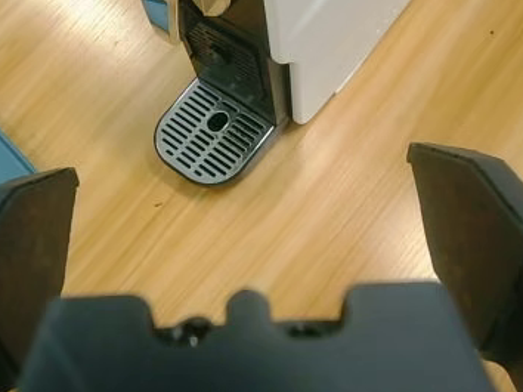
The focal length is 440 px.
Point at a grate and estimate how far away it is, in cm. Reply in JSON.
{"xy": [210, 135], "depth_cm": 35.1}
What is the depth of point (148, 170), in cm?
37.6
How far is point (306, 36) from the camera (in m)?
0.26
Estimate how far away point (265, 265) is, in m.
0.34
